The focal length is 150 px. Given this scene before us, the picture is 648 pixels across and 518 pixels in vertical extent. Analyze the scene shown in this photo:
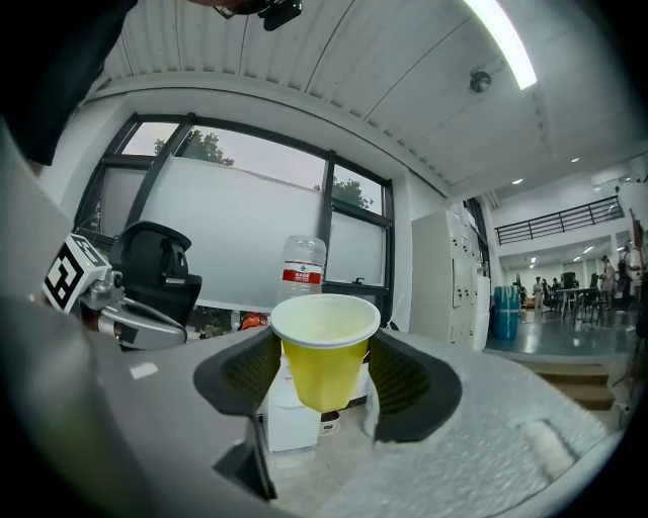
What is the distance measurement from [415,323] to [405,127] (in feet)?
6.751

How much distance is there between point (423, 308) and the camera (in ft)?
3.885

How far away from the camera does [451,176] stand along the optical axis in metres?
1.791

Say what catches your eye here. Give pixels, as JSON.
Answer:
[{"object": "cup", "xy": [324, 349]}]

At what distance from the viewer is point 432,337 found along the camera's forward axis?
1.030 meters

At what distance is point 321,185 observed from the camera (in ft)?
4.849

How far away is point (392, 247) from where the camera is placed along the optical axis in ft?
5.362

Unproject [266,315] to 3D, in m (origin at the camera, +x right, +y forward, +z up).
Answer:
(-0.460, 1.127, -0.466)

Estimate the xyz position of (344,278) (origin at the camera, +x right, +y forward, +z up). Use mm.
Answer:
(189, 1422, -210)

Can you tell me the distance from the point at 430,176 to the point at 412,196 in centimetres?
69.4

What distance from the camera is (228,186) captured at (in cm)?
110.9

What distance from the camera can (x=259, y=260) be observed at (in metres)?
1.167

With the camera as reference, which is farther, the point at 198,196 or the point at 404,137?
the point at 404,137

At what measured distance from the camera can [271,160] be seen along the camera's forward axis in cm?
129.4

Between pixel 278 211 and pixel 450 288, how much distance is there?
1.563m

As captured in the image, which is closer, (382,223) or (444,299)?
(444,299)

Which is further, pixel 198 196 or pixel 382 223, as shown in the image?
pixel 382 223

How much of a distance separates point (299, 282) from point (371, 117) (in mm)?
1815
